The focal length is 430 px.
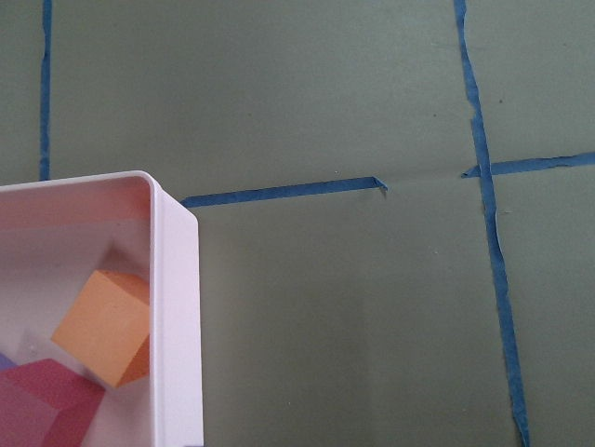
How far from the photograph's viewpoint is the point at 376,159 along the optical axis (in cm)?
37.0

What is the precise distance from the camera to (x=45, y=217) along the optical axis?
1.199 feet

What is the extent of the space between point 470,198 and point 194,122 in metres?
0.253

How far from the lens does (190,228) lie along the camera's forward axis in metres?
0.354

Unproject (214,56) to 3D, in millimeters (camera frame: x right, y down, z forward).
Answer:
(-80, -156, 406)

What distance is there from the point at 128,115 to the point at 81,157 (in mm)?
60

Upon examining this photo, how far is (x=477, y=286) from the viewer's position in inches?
13.55

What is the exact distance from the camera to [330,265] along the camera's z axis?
0.362m

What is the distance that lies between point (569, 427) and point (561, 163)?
0.205 m

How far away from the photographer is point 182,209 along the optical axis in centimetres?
33.7

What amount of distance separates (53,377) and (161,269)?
161mm

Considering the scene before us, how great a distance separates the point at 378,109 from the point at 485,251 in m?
0.150

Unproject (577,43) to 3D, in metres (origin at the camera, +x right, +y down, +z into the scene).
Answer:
(0.238, -0.152, 0.364)

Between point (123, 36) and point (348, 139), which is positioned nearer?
point (348, 139)

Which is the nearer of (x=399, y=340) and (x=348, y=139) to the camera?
(x=399, y=340)

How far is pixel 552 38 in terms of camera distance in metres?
0.368

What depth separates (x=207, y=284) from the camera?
372mm

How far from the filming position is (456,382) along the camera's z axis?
13.20 inches

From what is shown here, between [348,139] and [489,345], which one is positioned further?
[348,139]

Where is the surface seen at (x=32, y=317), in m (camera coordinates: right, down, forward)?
(-0.240, 0.085, 0.385)

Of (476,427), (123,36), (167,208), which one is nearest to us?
(167,208)

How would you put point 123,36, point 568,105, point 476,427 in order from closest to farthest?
point 476,427
point 568,105
point 123,36

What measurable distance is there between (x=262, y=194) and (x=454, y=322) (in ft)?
0.626
